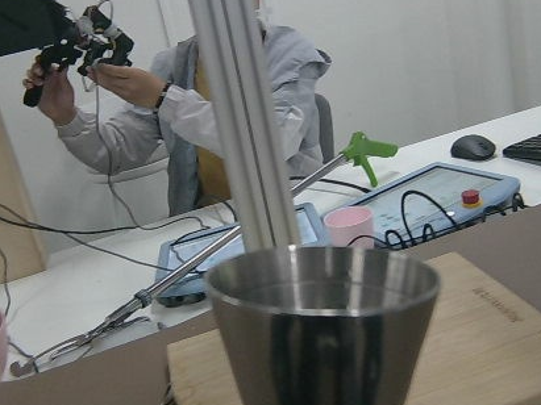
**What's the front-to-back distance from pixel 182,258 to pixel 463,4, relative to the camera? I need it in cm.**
around 157cm

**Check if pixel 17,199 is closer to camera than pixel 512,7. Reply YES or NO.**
YES

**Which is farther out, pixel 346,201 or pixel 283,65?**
pixel 283,65

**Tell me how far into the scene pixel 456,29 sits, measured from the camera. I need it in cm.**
around 274cm

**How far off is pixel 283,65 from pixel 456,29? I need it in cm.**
around 167cm

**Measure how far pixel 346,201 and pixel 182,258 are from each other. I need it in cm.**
around 33cm

